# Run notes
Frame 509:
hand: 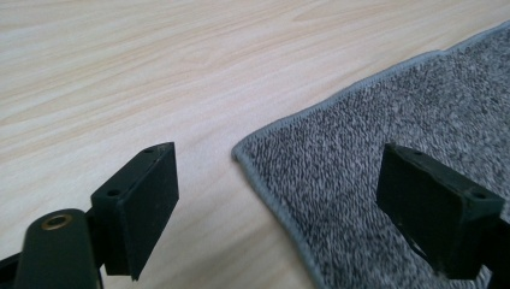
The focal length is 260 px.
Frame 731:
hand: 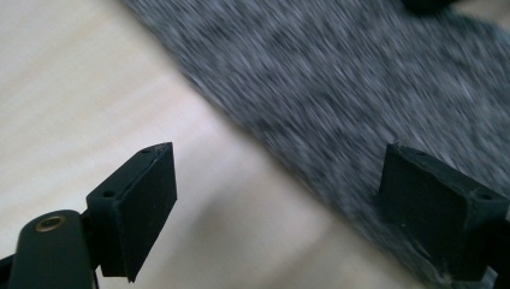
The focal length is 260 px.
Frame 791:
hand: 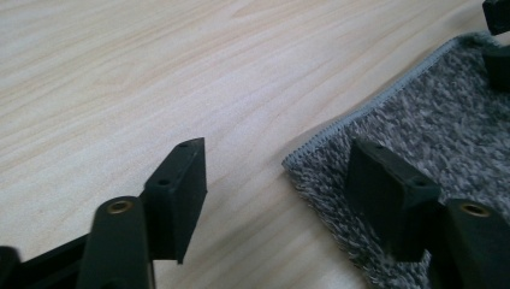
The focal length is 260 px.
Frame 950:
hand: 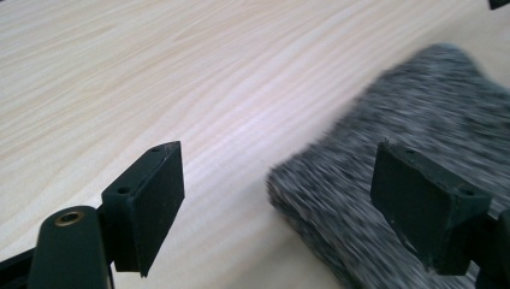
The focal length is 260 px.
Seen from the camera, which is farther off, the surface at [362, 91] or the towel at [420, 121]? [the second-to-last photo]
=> Out of the surface at [362, 91] and the towel at [420, 121], the one further from the camera is the surface at [362, 91].
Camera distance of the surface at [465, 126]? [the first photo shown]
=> In camera coordinates, the surface at [465, 126] has a depth of 16.3 centimetres.
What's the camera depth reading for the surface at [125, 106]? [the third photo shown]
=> From where the picture was taken, the surface at [125, 106] is about 13.1 centimetres away.
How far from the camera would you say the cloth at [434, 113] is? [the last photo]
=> The depth of the cloth at [434, 113] is 13.9 centimetres.
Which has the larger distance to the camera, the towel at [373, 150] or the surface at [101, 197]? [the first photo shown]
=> Looking at the towel at [373, 150] and the surface at [101, 197], the one further back is the towel at [373, 150].
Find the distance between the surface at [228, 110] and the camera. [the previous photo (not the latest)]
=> The distance between the camera and the surface at [228, 110] comes out to 13.4 centimetres.
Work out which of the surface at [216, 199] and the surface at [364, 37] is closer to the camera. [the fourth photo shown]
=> When the surface at [216, 199] and the surface at [364, 37] are compared by distance to the camera, the closer is the surface at [216, 199].
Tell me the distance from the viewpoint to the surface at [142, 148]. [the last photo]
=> From the look of it, the surface at [142, 148] is 17.8 centimetres from the camera.
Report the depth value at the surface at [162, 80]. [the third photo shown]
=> The distance between the camera and the surface at [162, 80] comes out to 13.8 centimetres.
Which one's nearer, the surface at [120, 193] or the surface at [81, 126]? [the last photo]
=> The nearer to the camera, of the surface at [120, 193] and the surface at [81, 126], is the surface at [120, 193].
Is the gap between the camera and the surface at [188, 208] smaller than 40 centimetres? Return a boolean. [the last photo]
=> true
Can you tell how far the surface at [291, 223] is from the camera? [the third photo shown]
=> The surface at [291, 223] lies at roughly 11.7 centimetres from the camera.
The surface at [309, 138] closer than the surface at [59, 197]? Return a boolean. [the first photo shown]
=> false
